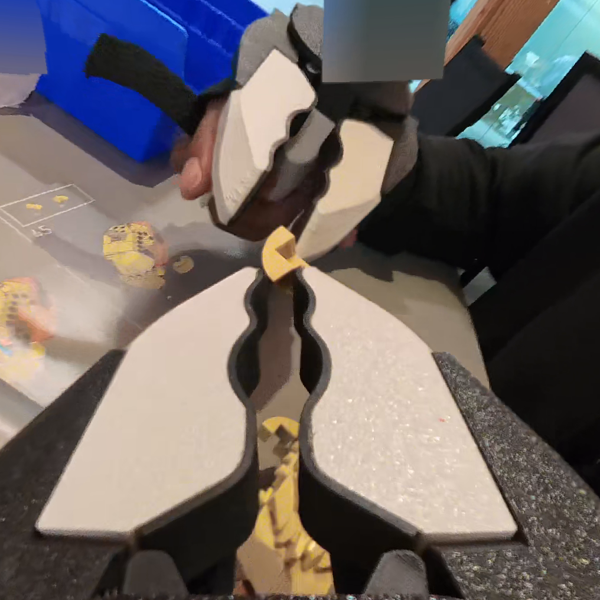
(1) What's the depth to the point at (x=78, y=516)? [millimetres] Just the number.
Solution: 63
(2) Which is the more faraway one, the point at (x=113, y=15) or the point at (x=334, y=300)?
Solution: point at (x=113, y=15)
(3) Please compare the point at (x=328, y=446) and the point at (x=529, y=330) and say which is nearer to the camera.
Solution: point at (x=328, y=446)
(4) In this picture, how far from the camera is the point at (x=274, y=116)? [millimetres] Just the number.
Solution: 190
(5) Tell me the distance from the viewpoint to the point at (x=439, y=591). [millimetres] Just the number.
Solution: 60
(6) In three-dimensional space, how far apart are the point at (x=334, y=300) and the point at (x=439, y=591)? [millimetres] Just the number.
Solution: 63
